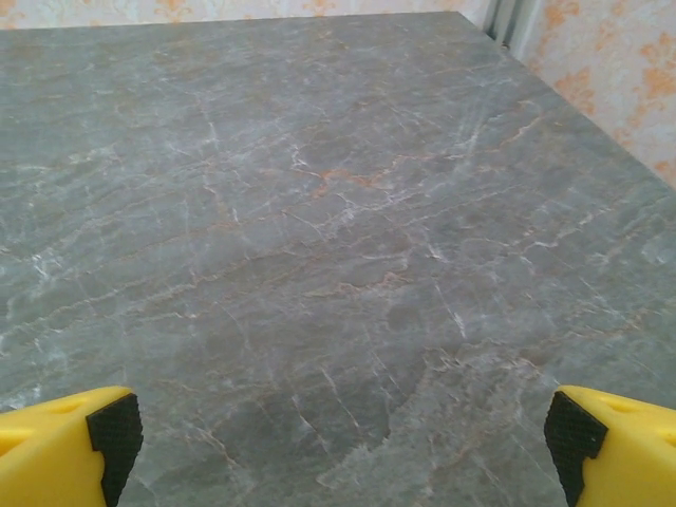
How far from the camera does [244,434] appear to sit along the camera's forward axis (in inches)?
5.73

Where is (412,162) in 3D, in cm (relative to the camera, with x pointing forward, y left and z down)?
(26.0, -4.4, -5.5)

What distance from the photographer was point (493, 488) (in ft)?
0.451

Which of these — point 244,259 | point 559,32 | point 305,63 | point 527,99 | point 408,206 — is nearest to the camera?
point 244,259

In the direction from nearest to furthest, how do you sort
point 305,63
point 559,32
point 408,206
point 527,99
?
point 408,206 → point 527,99 → point 305,63 → point 559,32

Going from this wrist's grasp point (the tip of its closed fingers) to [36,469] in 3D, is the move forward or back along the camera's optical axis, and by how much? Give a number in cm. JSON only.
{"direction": "back", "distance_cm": 3.0}

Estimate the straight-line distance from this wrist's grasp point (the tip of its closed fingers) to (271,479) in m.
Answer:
0.064

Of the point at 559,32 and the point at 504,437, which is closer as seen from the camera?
the point at 504,437

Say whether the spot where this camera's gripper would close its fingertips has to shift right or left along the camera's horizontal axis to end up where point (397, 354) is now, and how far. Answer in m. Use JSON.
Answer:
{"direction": "right", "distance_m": 0.022}

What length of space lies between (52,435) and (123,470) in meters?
0.025

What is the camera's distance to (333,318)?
0.180 m

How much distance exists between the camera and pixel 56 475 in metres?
0.068

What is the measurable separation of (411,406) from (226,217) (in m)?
0.132

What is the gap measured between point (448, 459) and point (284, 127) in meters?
0.221

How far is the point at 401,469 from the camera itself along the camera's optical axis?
0.460 feet

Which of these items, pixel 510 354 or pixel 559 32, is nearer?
pixel 510 354

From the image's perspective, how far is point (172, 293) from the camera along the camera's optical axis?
0.605 feet

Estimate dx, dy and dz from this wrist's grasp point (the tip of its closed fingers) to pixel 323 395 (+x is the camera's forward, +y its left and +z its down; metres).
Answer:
(0.063, 0.007, 0.020)

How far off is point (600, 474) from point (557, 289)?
0.135 m

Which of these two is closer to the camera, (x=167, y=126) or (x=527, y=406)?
(x=527, y=406)

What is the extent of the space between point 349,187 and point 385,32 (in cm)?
24.3

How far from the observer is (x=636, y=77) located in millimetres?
321

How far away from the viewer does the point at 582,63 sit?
37.2 cm

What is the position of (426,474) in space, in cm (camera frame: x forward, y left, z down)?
(13.9, -2.9, 7.6)

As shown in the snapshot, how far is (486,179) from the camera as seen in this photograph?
0.252m

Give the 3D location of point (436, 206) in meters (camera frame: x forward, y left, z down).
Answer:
(0.233, -0.053, -0.025)

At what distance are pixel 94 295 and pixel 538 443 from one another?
191 mm
